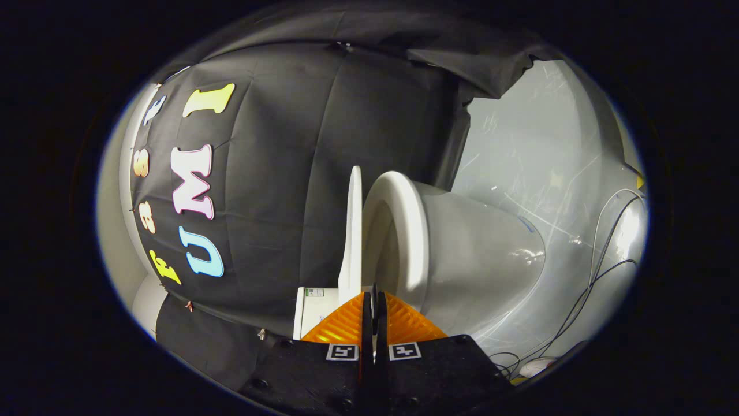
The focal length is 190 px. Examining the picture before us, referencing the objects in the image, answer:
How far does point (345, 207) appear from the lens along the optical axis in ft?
2.33

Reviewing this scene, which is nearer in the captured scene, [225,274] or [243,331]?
[225,274]

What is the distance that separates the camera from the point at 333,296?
47.2cm

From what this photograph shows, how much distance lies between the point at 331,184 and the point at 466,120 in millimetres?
631

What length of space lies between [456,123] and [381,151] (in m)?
0.36

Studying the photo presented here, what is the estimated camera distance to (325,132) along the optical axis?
0.58 m

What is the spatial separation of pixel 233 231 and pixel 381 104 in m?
0.83

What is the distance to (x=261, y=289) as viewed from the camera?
793mm

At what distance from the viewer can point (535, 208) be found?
0.35 metres

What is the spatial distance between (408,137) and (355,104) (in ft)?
0.78

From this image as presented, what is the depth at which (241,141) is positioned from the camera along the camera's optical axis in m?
0.52

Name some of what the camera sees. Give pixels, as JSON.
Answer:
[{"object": "seat", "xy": [404, 231]}]

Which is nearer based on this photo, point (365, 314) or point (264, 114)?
point (365, 314)

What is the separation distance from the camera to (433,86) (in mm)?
562

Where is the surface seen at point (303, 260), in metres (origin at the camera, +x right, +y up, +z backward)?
(-0.310, -0.225, -0.770)

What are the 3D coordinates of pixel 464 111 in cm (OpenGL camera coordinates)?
(38.5, 51.0, -62.7)

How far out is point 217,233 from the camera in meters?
0.64

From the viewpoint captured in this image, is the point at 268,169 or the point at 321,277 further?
the point at 321,277
